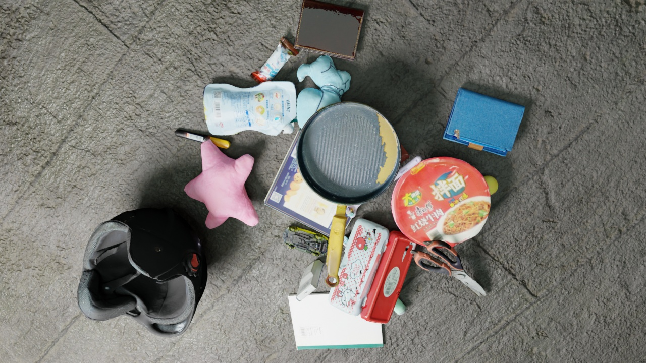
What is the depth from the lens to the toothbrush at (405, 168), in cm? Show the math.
Opposite edges: (346, 215), (417, 155)
Real span across the line of sight ~ 18.5 cm
Span in pixels = sqrt((417 - 346)**2 + (215 - 155)**2) = 93 px
Focal length ~ 460 px
Distance = focal length * real span / span in pixels = 460 * 18.5 / 93 = 91.5 cm
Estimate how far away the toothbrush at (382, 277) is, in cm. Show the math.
Opposite edges: (407, 238), (374, 322)
Real span across the line of sight ~ 20.1 cm
Span in pixels = sqrt((407 - 374)**2 + (322 - 238)**2) = 90 px
Distance = focal length * real span / span in pixels = 460 * 20.1 / 90 = 102.7 cm
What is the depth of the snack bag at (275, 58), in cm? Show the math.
Opposite edges: (291, 43), (258, 82)
Real span across the line of sight ~ 10.3 cm
Span in pixels = sqrt((291 - 258)**2 + (82 - 43)**2) = 51 px
Distance = focal length * real span / span in pixels = 460 * 10.3 / 51 = 92.9 cm
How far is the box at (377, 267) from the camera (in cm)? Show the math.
Opposite edges: (384, 227), (353, 315)
Real span across the line of sight ~ 19.8 cm
Span in pixels = sqrt((384 - 353)**2 + (315 - 227)**2) = 93 px
Distance = focal length * real span / span in pixels = 460 * 19.8 / 93 = 97.9 cm
